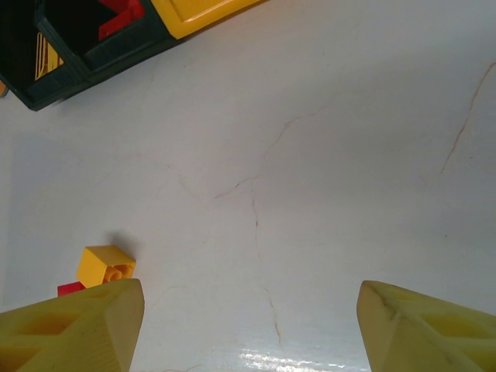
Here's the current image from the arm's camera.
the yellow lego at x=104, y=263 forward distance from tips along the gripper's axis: 13.5cm
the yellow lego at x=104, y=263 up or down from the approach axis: Down
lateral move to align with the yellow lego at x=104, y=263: Left: 12.6cm
